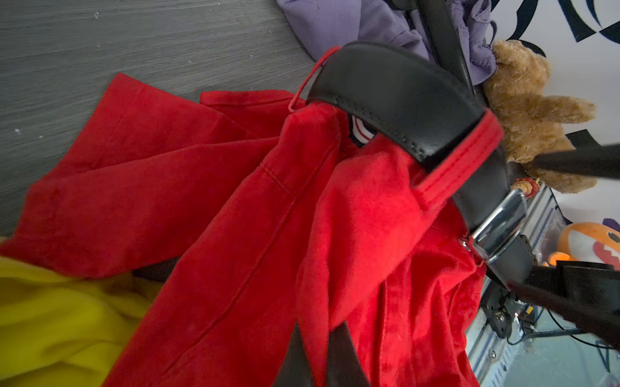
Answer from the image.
Prompt: Which would the camera see as farther away: the point at 454,148 or the point at 182,113? Reply in plain English.
Response: Depth comparison of the point at 454,148 and the point at 182,113: the farther is the point at 182,113.

Prompt: between the point at 204,251 and the black belt at 386,87 which is further from camera
Reply in plain English.
Response: Seen from the camera, of the point at 204,251 and the black belt at 386,87 the further one is the point at 204,251.

Prompt: The point at 481,347 — depth? Reply in plain English.
Response: The distance from the camera to the point at 481,347 is 34 centimetres.

Prompt: Can you estimate how far the black belt at 386,87 is from the point at 204,251? Reply in plain English.
Response: The actual distance between the point at 204,251 and the black belt at 386,87 is close to 12 centimetres.

Prompt: Tell me if the point at 366,88 is nearer to the camera than 20 centimetres. Answer yes or no.
Response: Yes.

Prompt: Camera-to-point at 369,303 range? Reply in plain English.
Response: The image puts the point at 369,303 at a depth of 13 centimetres.

Prompt: I'd like the distance from the camera to the point at 428,272. Reply in plain English.
Response: The image puts the point at 428,272 at a depth of 16 centimetres.

Prompt: For the log: distance between the point at 481,347 and the point at 428,272? Reply in plain English.
Response: Taking depth into account, the point at 481,347 and the point at 428,272 are 31 centimetres apart.

